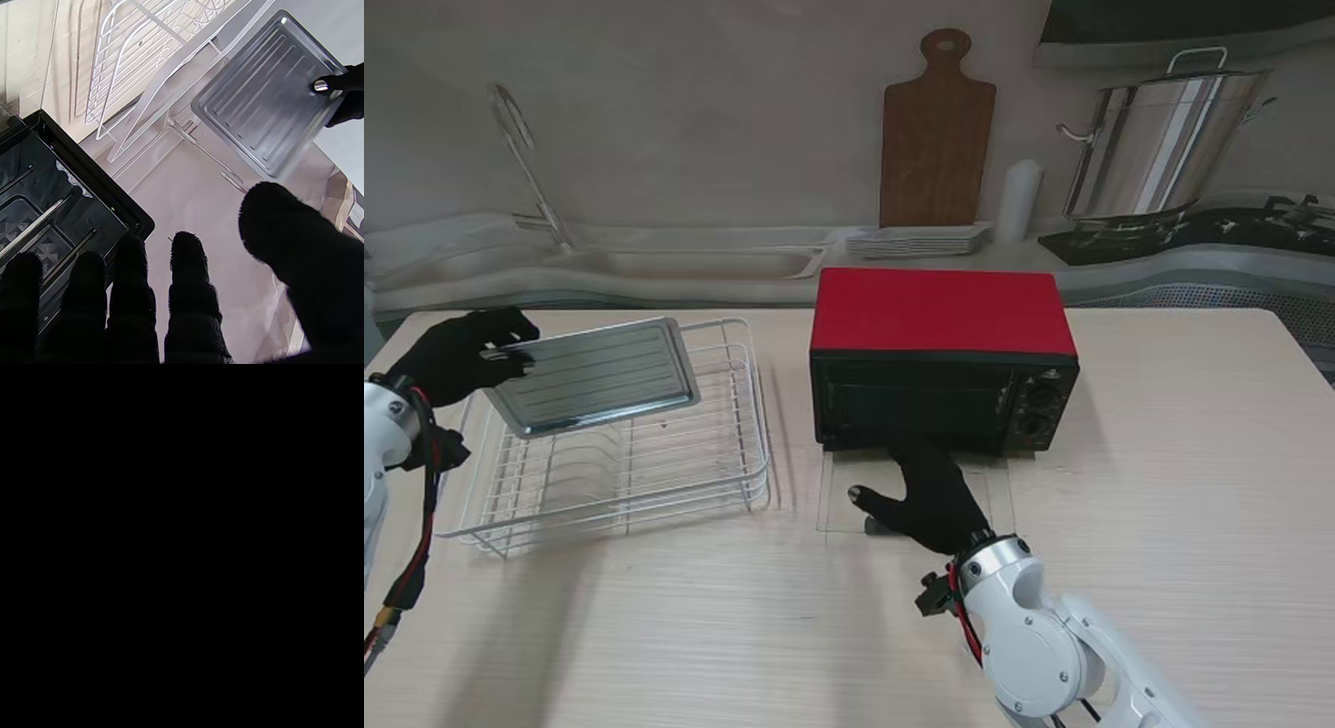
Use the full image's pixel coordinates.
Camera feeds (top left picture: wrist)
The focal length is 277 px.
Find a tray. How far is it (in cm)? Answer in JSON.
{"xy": [265, 96], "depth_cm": 40.3}
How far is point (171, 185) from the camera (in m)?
0.696
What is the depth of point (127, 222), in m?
0.283
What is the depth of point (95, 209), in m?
0.306
